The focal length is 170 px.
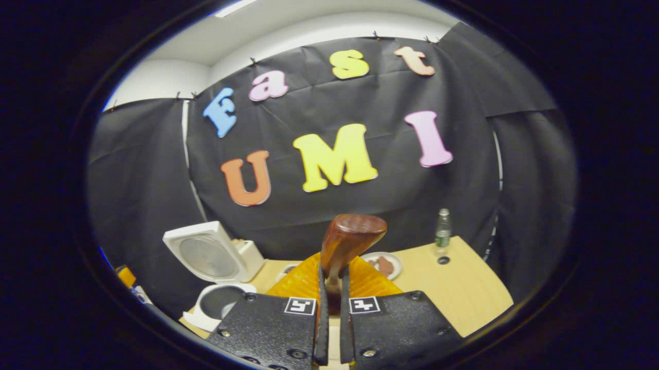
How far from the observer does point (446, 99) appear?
0.597 metres

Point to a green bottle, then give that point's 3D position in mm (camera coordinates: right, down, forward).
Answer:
[443, 228], at (421, 170, 499)

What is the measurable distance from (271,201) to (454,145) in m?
0.995

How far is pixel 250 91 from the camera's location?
2.452 feet

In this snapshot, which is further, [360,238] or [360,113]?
[360,113]

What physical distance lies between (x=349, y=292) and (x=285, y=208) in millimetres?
765

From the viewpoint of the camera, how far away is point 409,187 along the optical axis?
69.9 centimetres

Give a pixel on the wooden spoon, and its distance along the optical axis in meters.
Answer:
(347, 239), 0.077 meters

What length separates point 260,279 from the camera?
0.601 m

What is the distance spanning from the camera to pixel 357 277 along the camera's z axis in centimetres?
9.5

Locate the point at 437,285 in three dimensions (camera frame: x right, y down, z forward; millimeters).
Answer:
(359, 367, 372)

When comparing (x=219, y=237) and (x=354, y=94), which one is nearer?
(x=219, y=237)

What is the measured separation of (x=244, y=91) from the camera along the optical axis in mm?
750

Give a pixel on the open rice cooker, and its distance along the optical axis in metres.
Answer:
(216, 277), 0.368 metres

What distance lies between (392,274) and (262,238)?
69.5 cm

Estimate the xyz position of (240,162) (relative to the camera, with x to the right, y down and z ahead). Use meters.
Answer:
(-0.489, -0.162, 0.788)

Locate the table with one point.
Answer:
[463, 288]

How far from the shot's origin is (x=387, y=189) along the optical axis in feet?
2.364

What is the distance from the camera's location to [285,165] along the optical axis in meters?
0.787

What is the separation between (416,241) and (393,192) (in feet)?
1.055

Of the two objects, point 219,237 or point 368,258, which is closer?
point 219,237
